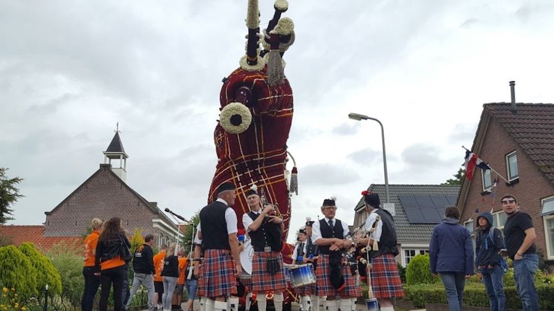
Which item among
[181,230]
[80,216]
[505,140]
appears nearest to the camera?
[505,140]

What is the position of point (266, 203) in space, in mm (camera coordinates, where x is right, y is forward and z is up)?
(-253, 13181, -1109)

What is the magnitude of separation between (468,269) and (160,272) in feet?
27.7

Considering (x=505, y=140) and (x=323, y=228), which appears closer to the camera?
(x=323, y=228)

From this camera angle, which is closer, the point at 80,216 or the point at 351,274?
the point at 351,274

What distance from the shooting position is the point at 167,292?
554 inches

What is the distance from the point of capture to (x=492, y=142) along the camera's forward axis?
70.9ft

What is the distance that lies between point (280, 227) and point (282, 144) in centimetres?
551

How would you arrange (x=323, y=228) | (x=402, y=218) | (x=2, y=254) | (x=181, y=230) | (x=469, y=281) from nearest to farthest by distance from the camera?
(x=323, y=228)
(x=2, y=254)
(x=469, y=281)
(x=402, y=218)
(x=181, y=230)

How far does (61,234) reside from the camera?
50.9m

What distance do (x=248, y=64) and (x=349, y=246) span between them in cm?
700

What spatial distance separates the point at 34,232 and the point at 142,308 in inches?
1549

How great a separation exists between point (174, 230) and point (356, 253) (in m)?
50.3

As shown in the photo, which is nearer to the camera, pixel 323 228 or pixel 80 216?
pixel 323 228

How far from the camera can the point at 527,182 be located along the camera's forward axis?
18.6m

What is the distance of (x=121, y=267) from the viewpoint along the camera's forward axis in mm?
9168

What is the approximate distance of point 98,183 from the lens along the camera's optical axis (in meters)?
52.2

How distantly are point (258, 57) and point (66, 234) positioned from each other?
42.5m

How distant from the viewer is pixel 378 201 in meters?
7.63

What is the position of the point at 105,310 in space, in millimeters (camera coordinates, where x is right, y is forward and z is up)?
(-2791, 9178, -2520)

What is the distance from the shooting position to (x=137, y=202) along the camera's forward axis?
51.3m

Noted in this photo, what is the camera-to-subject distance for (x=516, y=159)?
19.8 metres

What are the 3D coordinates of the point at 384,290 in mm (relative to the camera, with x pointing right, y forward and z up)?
(1380, 7343, -1743)
